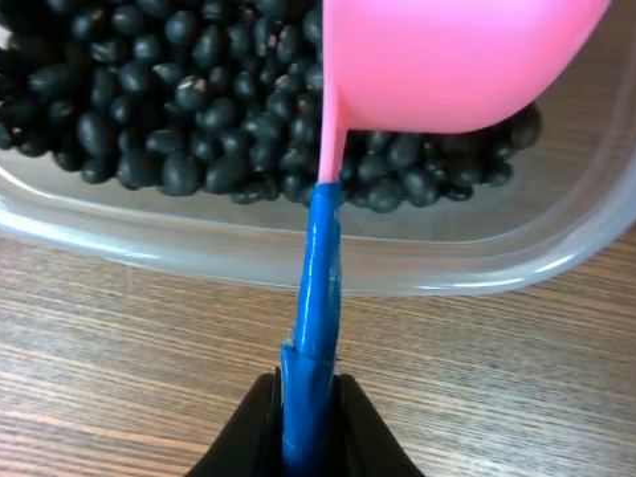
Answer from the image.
> Depth estimate for the spot at column 475, row 406, please. Reply in plain English.
The distance between the camera and the spot at column 475, row 406 comes out to 0.172 m.
> Depth estimate for the spot at column 545, row 293, please. Reply in plain English.
The distance between the camera and the spot at column 545, row 293 comes out to 0.162 m.
> Depth estimate for the spot at column 127, row 423, please. Reply in plain English.
The distance between the camera and the spot at column 127, row 423 comes out to 0.178 m.
> Depth estimate for the spot at column 461, row 166, please. Reply in plain English.
The distance between the camera and the spot at column 461, row 166 comes out to 0.115 m.
> Depth estimate for the spot at column 537, row 309, please. Reply in plain English.
The distance between the camera and the spot at column 537, row 309 comes out to 0.163 m.
> Depth estimate for the spot at column 537, row 208, please. Reply in plain English.
The distance between the camera and the spot at column 537, row 208 comes out to 0.155 m.
> What's the distance to the spot at column 616, row 195 from the camera position? Reply in plain English.
The camera sees the spot at column 616, row 195 at a depth of 0.083 m.
> Please estimate how far the spot at column 127, row 423 lies from the spot at column 461, row 166. Reply in plain English.
A straight line from the spot at column 127, row 423 to the spot at column 461, row 166 would be 0.166 m long.
